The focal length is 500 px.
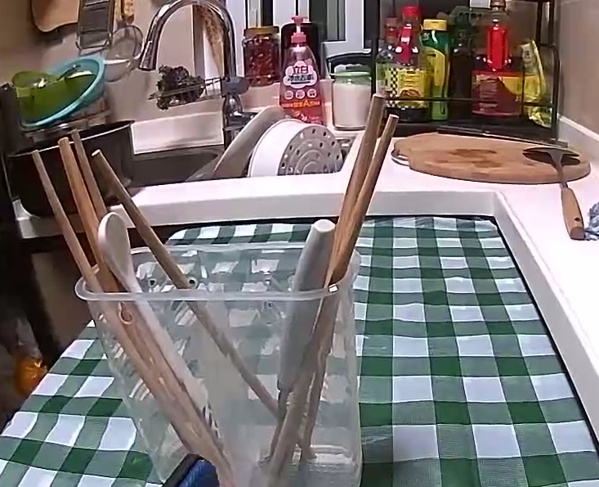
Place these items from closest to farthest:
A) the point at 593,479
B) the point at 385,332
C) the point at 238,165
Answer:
the point at 593,479 < the point at 385,332 < the point at 238,165

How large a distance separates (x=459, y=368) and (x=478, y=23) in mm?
916

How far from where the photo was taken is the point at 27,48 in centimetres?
123.8

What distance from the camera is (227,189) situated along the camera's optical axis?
2.577 feet

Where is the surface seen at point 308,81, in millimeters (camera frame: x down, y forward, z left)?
(-380, 1143, -8)

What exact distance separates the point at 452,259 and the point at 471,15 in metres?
0.735

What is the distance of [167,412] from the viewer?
0.919 ft

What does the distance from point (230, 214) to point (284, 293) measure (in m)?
0.535

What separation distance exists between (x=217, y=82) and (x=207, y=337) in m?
1.004

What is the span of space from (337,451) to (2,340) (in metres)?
0.875

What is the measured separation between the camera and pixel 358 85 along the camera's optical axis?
113.0 cm

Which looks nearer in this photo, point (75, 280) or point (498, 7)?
point (75, 280)

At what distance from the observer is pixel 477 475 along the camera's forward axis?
11.16 inches

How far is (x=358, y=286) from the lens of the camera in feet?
1.764

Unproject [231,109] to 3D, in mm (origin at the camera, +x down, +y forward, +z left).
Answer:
(-307, 1124, 164)

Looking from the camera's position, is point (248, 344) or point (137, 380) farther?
point (137, 380)

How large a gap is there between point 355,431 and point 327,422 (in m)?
0.018

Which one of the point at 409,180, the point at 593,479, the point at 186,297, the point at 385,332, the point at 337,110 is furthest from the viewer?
the point at 337,110

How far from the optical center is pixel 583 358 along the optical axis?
0.309 meters

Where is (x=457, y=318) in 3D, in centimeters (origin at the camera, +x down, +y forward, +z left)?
(7.1, 46.1, -15.1)

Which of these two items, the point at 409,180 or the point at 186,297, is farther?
the point at 409,180

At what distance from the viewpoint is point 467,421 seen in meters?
0.330

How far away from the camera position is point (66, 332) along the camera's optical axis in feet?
2.973
